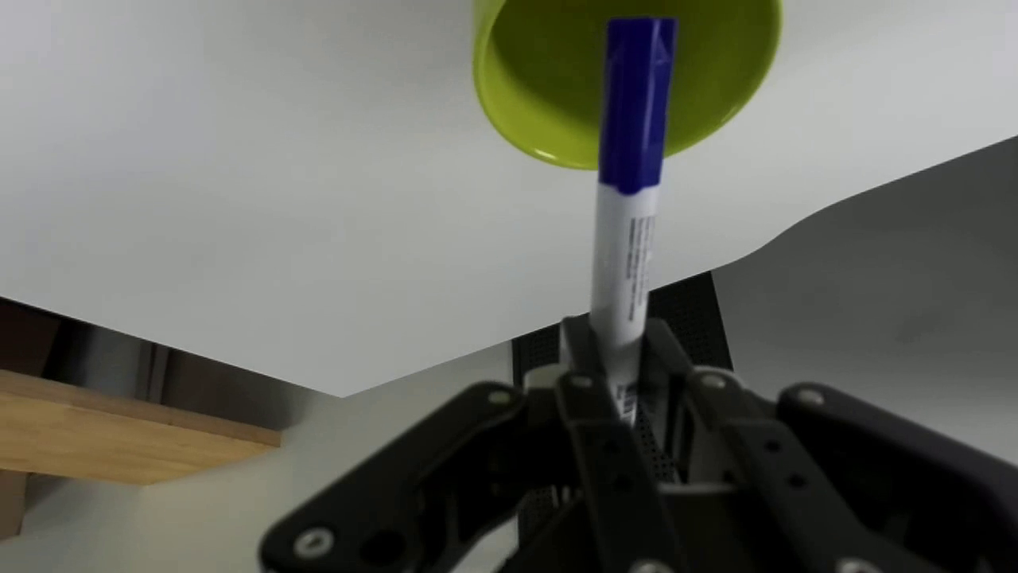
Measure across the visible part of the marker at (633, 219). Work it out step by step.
Real size ≈ 1.4 cm
Endpoints: (595, 217), (654, 221)
Apparent size = √((654 − 595)² + (221 − 217)²) = 59 px
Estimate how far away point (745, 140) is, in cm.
33.5
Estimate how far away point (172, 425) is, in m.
0.947
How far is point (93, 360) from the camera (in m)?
1.405
